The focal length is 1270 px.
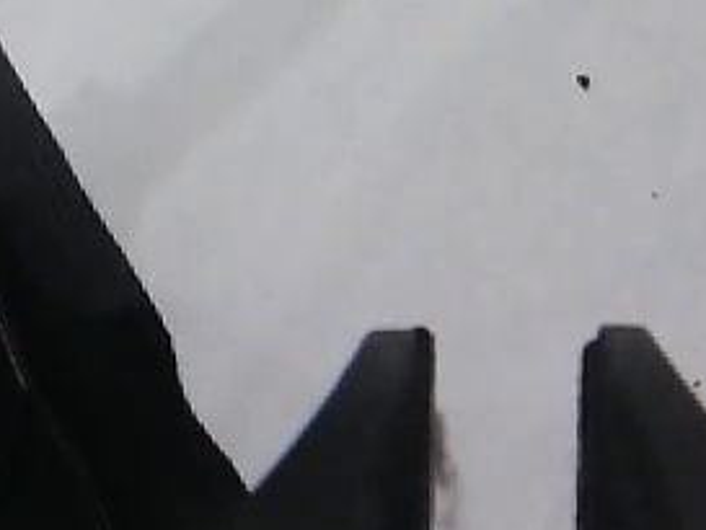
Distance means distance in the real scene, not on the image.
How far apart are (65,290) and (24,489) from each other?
59 mm

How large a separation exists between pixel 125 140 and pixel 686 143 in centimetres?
21.1

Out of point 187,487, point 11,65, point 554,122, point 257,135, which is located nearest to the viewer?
point 554,122

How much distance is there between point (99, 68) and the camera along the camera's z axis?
42.8 centimetres

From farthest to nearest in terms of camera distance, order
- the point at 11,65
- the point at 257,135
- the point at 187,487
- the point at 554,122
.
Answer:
the point at 11,65 > the point at 257,135 > the point at 187,487 > the point at 554,122

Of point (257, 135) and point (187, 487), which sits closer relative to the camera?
point (187, 487)

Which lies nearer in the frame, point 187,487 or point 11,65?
point 187,487

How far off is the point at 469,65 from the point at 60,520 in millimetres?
159

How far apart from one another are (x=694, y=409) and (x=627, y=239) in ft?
0.465

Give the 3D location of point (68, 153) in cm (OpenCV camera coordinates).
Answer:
(-9.1, -3.7, 42.3)

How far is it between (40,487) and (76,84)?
14.2 centimetres

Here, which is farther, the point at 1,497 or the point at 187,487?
the point at 1,497

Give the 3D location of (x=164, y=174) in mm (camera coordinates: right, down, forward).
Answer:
(-54, -26, 374)

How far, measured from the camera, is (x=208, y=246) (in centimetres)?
34.4

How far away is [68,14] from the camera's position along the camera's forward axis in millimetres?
462

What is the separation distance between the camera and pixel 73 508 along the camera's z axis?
1.134 ft

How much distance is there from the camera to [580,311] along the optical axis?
24.1cm

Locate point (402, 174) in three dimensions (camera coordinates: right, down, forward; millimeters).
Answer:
(11, -21, 295)

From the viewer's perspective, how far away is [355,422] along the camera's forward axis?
99mm

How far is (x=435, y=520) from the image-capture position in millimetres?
251

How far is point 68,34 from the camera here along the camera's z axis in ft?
1.496

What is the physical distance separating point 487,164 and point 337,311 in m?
0.050

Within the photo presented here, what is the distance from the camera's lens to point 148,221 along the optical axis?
1.218 feet
